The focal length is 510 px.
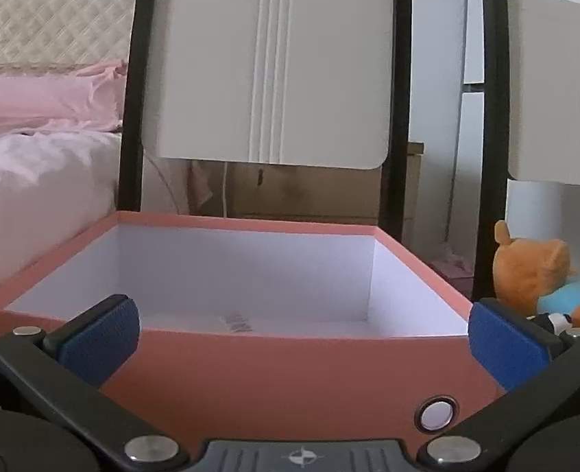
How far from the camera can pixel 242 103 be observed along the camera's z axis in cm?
73.1

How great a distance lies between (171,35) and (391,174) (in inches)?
15.42

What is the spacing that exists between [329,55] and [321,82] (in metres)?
0.04

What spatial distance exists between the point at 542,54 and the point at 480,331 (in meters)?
0.61

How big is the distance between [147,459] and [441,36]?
5.156 feet

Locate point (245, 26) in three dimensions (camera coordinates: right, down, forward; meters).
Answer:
(-0.068, -0.306, 0.709)

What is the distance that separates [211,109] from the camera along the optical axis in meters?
0.73

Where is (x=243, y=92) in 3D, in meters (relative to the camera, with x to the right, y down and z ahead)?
(-0.069, -0.208, 0.728)

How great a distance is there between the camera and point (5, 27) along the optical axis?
127.9cm

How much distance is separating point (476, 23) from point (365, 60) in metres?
0.74

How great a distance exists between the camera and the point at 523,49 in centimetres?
60.0

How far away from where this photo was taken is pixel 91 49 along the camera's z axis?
1.30m

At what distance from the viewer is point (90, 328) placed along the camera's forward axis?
0.12 m

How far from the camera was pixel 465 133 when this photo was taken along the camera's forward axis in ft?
4.29

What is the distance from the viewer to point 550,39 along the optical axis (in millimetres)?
597

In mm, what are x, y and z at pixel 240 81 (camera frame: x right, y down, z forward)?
(-72, -224, 724)

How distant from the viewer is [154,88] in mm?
711

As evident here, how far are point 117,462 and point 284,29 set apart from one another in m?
0.73
